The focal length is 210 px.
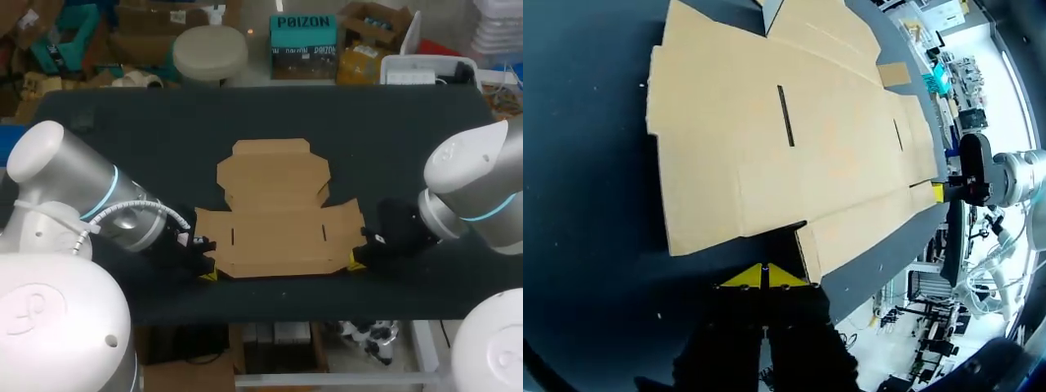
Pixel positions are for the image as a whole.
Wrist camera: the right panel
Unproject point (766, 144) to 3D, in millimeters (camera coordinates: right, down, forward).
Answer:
(-10, -29, 114)

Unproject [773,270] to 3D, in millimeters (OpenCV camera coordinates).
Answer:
(-5, 36, 96)

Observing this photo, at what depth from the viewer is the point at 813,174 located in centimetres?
13.4

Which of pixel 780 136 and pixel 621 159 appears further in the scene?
pixel 780 136

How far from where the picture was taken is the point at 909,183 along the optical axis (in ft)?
0.787

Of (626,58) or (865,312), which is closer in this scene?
(626,58)

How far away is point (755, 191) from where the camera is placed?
0.107 m

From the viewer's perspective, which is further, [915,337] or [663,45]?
[915,337]

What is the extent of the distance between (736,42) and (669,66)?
0.062m

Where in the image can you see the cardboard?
(785, 147)

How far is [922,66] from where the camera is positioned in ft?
2.950

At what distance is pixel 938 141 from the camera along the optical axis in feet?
1.470

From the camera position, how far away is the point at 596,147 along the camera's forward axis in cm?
6.2

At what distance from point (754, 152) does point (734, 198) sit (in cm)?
2.8

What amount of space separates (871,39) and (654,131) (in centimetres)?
35.0

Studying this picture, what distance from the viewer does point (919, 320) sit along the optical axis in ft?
9.176

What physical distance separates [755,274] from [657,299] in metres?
0.049

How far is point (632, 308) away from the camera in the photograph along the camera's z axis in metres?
0.067
